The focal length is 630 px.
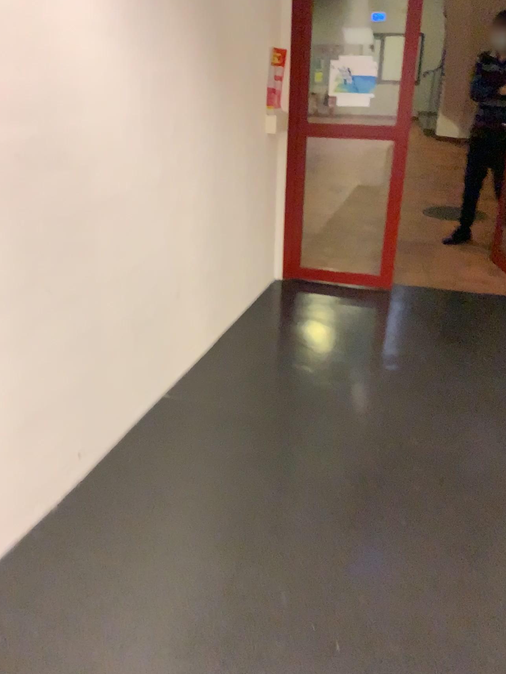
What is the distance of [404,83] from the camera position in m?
3.91

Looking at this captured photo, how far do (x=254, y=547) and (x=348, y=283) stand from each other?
106 inches

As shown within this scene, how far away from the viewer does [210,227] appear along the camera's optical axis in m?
3.33

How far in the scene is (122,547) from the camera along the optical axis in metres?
2.08

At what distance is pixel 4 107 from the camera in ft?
5.65

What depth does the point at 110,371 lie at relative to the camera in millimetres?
2524

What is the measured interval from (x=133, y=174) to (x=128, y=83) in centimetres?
33

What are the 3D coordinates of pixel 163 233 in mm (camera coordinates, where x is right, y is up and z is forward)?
(-401, 464, 2805)

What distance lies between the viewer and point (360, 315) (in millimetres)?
4018

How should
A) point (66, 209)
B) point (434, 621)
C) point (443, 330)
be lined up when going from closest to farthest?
point (434, 621)
point (66, 209)
point (443, 330)

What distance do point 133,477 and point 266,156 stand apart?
8.09 ft

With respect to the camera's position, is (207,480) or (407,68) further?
(407,68)

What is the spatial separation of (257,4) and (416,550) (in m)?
3.18

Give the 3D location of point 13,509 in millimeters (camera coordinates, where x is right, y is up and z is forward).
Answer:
(-777, -560, 2039)

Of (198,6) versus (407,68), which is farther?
(407,68)

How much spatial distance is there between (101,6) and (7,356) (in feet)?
4.04

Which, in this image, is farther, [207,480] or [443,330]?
[443,330]

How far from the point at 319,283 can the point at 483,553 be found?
2.65m

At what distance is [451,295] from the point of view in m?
4.36

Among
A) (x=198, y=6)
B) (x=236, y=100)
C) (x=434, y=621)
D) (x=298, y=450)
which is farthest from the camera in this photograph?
(x=236, y=100)

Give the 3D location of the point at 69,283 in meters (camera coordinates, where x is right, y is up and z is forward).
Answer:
(-0.63, 0.18, 2.16)

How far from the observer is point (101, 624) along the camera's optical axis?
1.78m

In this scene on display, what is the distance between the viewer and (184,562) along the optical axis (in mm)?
2020
